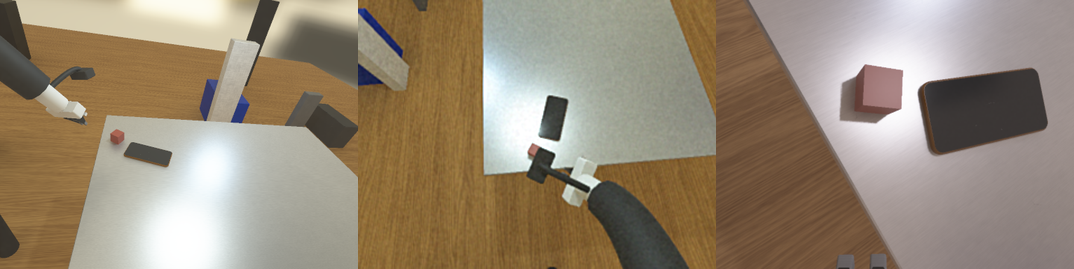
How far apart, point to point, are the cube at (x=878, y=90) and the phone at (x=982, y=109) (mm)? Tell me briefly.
Somewhere around 131 mm.
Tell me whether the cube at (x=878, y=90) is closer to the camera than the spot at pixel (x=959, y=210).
yep
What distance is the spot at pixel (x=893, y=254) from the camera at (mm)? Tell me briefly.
Around 249 mm.
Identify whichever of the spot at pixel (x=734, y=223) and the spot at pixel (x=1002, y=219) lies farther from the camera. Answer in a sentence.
It would be the spot at pixel (x=734, y=223).
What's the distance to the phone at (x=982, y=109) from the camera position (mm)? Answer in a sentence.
The depth is 287 mm.
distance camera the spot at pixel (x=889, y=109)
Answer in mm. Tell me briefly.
Maybe 227 mm.
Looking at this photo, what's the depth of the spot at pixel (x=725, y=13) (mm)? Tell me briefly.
Estimated at 851 mm.
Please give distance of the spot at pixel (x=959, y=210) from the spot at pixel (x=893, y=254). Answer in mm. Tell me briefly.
Around 85 mm.
